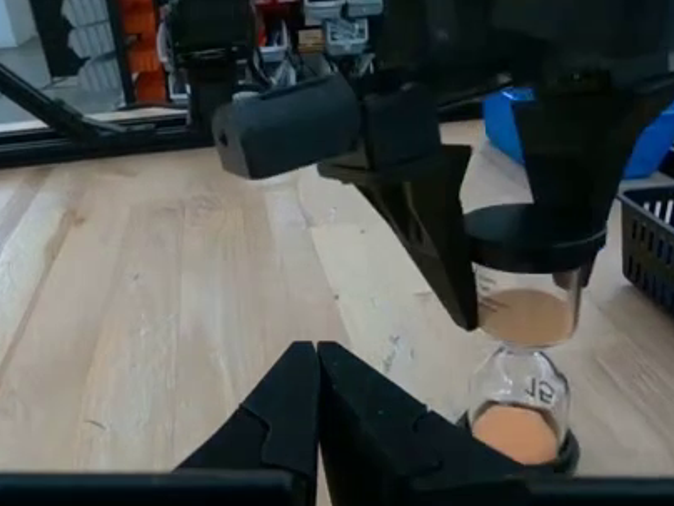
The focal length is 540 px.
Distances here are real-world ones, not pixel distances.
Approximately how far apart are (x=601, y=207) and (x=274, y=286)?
0.643 ft

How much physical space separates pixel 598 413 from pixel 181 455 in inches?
7.37

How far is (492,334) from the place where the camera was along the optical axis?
0.214m

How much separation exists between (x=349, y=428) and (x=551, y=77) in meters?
0.145

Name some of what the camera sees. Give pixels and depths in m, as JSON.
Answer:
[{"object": "sand timer", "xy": [523, 426], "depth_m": 0.219}, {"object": "tabletop", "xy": [142, 301], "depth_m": 0.330}]

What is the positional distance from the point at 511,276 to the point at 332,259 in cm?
19.2

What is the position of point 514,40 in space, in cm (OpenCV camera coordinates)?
(5.0, -6.1, 16.6)

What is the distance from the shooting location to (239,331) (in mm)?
306

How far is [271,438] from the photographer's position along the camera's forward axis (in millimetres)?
65

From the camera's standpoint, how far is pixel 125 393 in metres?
0.261

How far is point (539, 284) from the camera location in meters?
0.193

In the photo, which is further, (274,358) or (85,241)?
(85,241)

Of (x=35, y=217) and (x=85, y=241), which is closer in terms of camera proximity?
(x=85, y=241)

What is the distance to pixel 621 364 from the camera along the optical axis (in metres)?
0.286

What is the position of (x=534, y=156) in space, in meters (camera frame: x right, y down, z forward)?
(0.074, -0.037, 0.221)

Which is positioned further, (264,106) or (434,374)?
(434,374)

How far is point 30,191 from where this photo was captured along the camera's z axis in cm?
48.7

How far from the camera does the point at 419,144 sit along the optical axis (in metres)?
0.167
